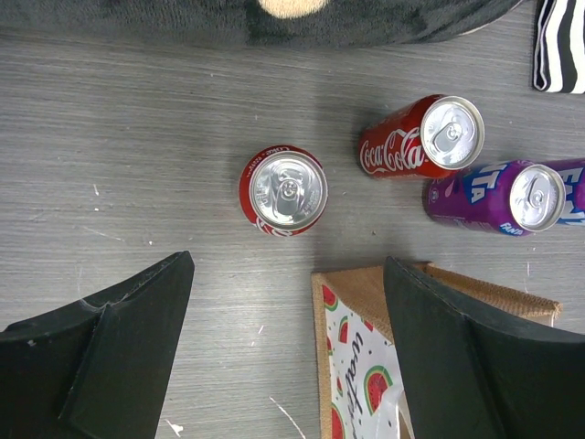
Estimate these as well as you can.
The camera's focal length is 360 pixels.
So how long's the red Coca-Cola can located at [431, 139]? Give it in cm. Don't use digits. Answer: Eleven centimetres.
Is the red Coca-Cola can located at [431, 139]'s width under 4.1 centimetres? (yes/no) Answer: No.
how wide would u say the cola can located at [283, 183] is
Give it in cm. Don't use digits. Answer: Six centimetres.
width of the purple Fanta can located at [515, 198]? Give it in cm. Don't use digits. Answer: Six centimetres.
